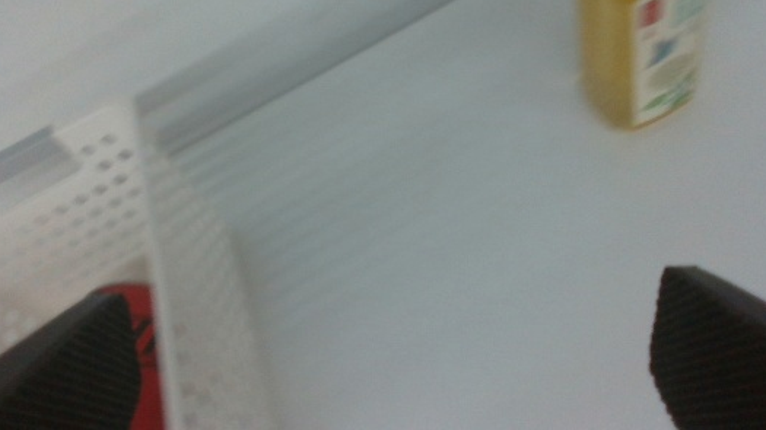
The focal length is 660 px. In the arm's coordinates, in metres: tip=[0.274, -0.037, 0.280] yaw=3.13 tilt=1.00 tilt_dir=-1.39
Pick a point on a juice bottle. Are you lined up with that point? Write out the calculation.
Juice bottle: at (644, 13)
Going straight down, the gripper lands: below the image
Error right in the image ~ 0.099 m
Error up in the image ~ 0.211 m
Image right, in the arm's axes = (cos(yaw), sin(yaw)) = (cos(3.13), sin(3.13)) = (-1.000, 0.012)
Image up, in the arm's axes = (-sin(yaw), cos(yaw)) = (-0.012, -1.000)
Move = error right * image right + error up * image up = 0.099 * (-1.000, 0.012) + 0.211 * (-0.012, -1.000) = (-0.102, -0.210) m
Target = tip + move = (0.274, -0.037) + (-0.102, -0.210) = (0.172, -0.247) m
Length of the move = sqrt((-0.102)**2 + (-0.210)**2) = 0.233 m
Lined up (within 0.02 m)? 0.233 >= 0.02, so no
